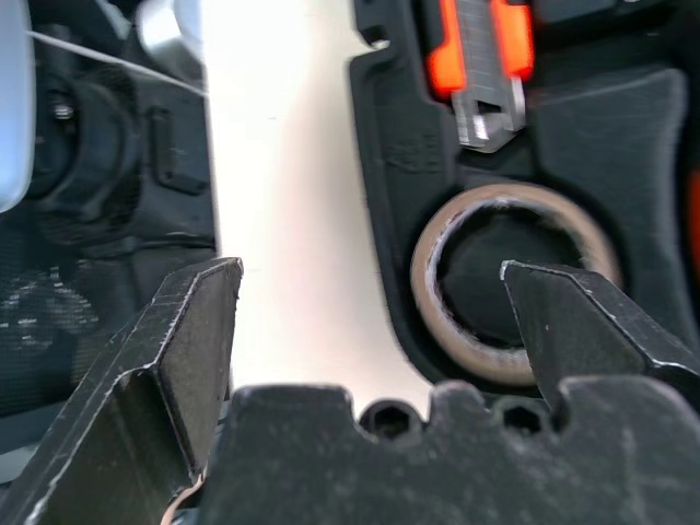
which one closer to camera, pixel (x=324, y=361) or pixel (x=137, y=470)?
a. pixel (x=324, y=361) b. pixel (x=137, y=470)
b
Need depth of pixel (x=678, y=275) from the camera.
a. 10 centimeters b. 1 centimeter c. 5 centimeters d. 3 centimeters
a
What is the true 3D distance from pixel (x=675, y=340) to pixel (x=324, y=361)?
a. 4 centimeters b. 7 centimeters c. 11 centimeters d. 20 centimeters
c
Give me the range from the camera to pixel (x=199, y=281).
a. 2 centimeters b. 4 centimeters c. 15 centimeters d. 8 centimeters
d
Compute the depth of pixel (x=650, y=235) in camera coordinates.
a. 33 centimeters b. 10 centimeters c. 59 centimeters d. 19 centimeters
b
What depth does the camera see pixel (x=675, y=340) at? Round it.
6 centimeters
